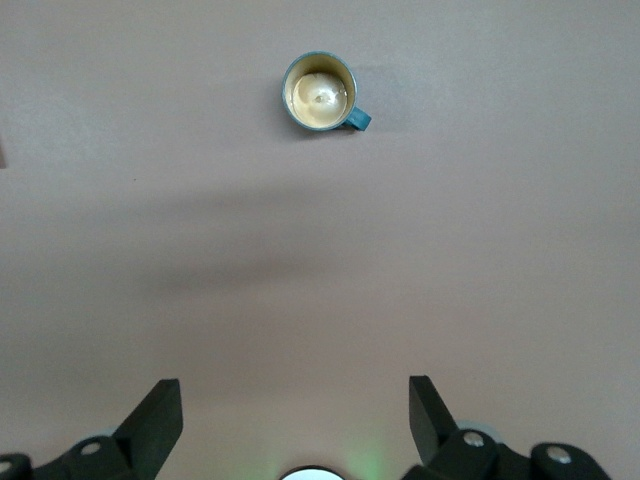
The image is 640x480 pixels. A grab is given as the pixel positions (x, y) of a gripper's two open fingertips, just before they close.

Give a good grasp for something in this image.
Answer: [[339, 99], [364, 97]]

